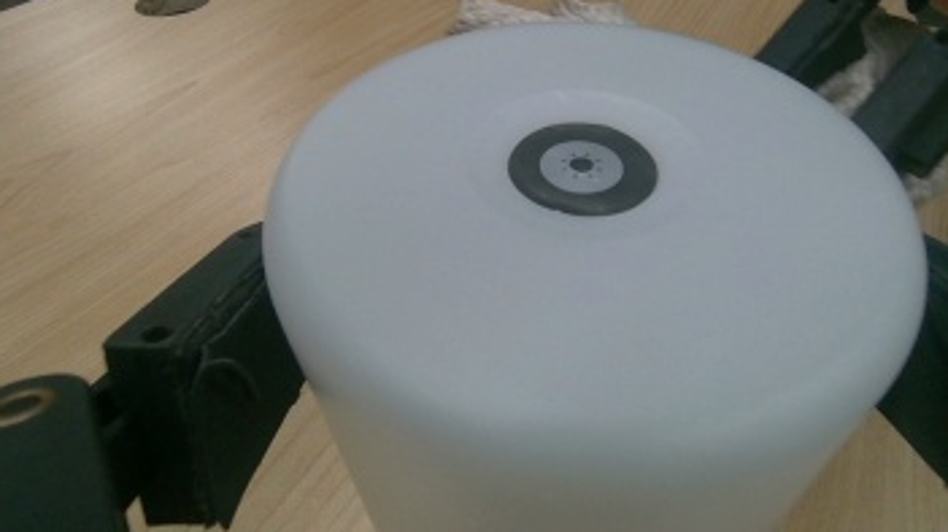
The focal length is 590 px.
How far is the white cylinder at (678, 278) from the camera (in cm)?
5.8
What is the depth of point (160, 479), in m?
0.066
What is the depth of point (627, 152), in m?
0.069
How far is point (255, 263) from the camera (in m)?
0.075
